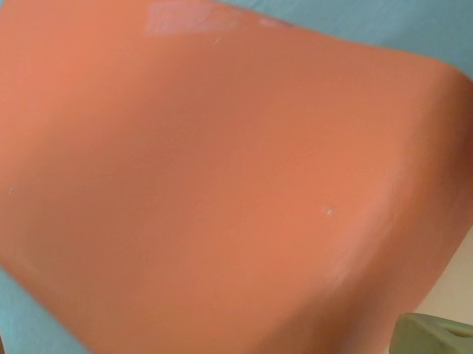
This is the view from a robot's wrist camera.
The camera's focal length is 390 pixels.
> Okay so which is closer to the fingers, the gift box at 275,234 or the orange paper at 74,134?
the gift box
